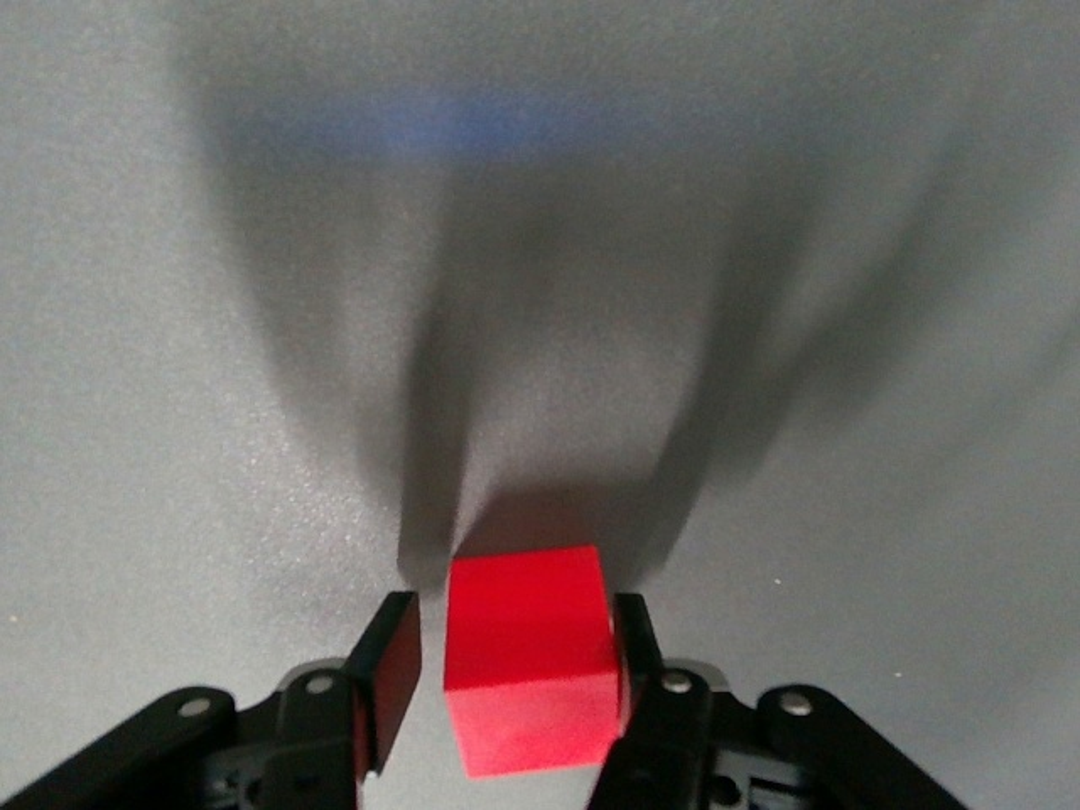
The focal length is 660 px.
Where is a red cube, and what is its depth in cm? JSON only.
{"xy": [530, 682], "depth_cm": 12.5}
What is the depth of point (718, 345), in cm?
13.0
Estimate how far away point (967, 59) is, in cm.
10.4
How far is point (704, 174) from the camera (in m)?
0.111
